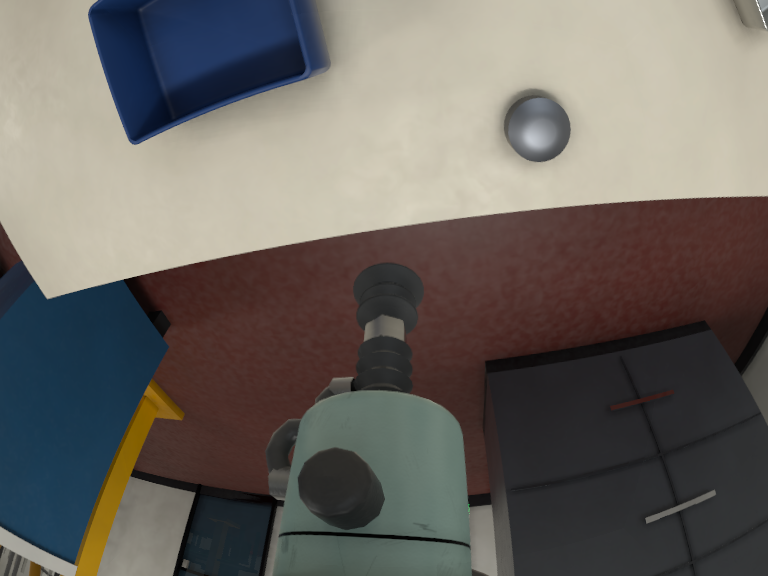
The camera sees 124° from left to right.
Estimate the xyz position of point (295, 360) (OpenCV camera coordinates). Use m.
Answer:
(-0.453, 0.371, 1.755)

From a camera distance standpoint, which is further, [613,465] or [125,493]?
[125,493]

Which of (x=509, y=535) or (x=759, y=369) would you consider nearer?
(x=509, y=535)

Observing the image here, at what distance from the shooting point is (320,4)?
0.854 ft

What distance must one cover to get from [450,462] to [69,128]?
581 millimetres

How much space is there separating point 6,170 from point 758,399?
3.77 meters

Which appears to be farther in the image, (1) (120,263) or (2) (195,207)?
(1) (120,263)

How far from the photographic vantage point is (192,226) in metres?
0.42

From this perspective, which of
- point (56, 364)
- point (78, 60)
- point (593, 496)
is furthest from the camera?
point (593, 496)

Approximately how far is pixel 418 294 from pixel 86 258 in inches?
24.79

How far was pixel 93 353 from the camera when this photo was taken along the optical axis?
1.07 meters

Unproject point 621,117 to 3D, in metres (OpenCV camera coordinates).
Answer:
(0.266, -0.191, 0.304)

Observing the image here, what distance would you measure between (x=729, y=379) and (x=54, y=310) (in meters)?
3.01

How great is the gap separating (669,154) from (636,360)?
60.57 inches

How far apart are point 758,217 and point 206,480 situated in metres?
5.21

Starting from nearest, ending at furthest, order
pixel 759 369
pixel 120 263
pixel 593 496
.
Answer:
pixel 120 263
pixel 593 496
pixel 759 369

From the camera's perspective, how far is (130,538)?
2.85m

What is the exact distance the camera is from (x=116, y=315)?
1233 millimetres

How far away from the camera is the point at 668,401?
121.6 centimetres

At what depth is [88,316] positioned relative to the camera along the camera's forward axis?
3.531ft

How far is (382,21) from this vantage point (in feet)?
0.89

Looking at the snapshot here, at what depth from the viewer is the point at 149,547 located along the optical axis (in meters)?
2.78

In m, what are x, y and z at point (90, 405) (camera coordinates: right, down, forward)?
(-1.153, 0.461, 1.006)
